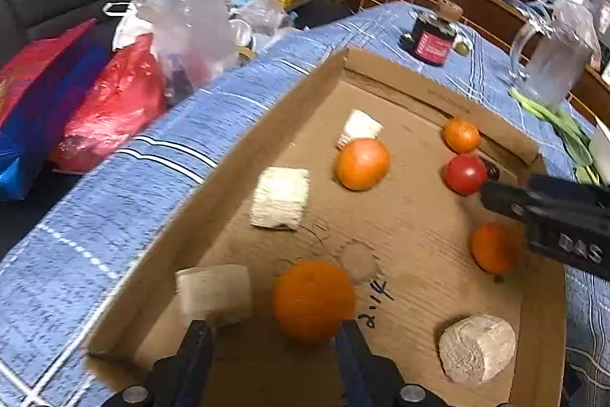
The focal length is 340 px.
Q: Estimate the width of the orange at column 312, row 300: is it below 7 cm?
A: Yes
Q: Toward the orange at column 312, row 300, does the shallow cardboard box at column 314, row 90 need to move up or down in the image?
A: Down
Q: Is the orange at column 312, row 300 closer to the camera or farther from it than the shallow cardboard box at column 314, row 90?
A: Closer
